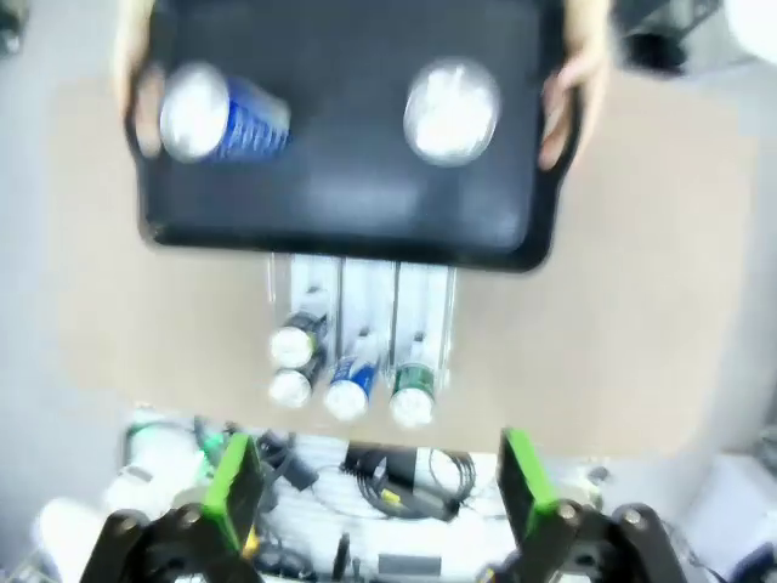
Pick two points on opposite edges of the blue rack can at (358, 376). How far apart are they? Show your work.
Actual size ≈ 4.8 cm
Endpoints: (335, 369), (373, 382)
Size in pixels = √((373 - 335)² + (382 - 369)²) = 40 px
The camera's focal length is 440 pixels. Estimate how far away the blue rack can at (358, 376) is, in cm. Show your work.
Depth = focal length · actual size / size in pixels = 440 · 4.8 / 40 = 52.8 cm
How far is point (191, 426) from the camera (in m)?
0.86
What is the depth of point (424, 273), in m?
0.59
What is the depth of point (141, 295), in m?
0.65
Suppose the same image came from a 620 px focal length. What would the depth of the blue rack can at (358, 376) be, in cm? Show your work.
Depth = focal length · actual size / size in pixels = 620 · 4.8 / 40 = 74.4 cm
